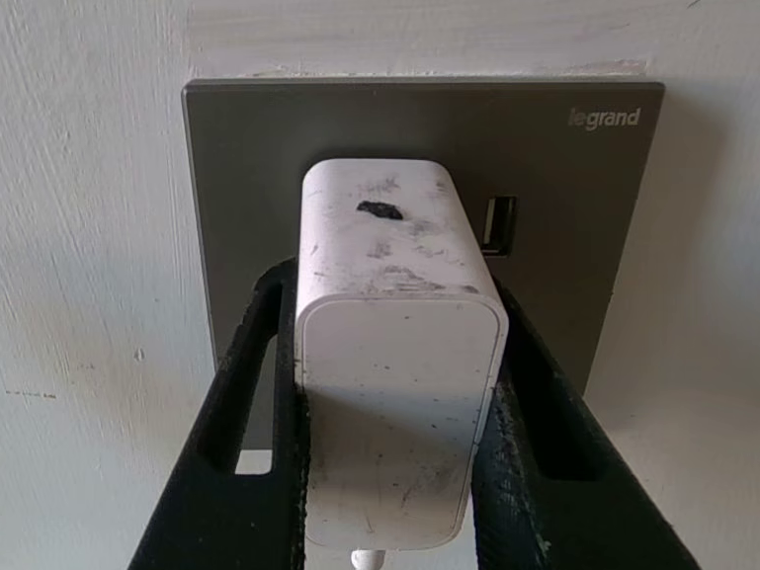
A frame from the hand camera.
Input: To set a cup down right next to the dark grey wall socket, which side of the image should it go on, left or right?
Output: Right
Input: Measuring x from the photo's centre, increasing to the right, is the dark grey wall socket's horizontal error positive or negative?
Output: Positive
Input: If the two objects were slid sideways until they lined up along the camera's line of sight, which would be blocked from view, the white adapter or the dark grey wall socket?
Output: The dark grey wall socket
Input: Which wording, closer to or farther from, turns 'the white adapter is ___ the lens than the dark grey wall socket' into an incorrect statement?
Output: Farther from
